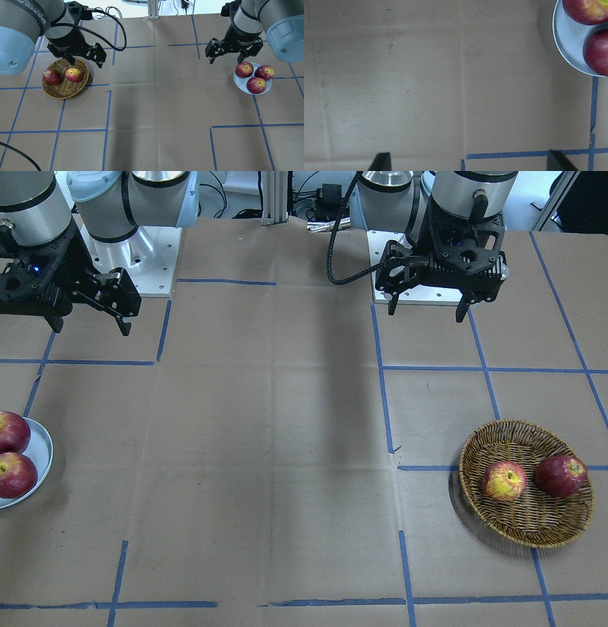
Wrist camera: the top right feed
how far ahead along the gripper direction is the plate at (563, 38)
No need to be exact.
28 cm.
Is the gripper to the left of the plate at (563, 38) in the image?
Yes.
